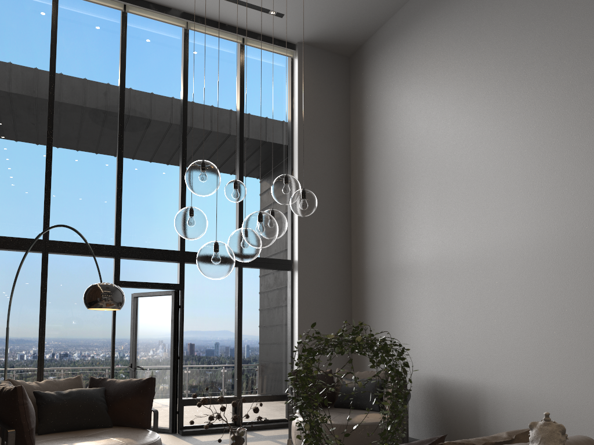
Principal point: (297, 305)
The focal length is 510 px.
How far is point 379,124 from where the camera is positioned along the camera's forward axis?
7559mm

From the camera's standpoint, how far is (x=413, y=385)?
6643mm

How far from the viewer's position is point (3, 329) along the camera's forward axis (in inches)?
242

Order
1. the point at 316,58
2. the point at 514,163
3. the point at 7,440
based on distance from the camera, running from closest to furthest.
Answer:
the point at 7,440
the point at 514,163
the point at 316,58

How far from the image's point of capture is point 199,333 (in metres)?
7.22

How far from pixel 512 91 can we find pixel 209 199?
164 inches

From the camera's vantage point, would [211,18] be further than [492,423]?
Yes

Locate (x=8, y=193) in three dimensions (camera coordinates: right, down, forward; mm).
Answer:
(-3564, -1385, 6283)

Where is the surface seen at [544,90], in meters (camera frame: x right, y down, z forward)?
(2.44, -2.12, 5.01)

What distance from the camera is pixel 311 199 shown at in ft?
11.0

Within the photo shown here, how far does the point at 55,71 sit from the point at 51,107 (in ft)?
1.60

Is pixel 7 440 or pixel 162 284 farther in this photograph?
pixel 162 284

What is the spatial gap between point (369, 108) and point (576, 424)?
5394 millimetres

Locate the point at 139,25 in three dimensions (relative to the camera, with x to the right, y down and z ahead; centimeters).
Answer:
(-222, -395, 716)

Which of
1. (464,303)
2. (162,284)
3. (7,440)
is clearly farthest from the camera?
(162,284)

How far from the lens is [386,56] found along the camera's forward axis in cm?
746

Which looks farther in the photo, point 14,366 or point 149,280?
point 149,280

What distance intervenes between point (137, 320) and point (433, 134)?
4.83m

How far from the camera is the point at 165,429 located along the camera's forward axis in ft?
22.9

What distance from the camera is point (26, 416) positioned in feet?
13.0

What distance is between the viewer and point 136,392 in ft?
16.3

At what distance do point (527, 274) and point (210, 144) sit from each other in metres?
4.77

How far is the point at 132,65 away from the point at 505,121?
5.00 meters
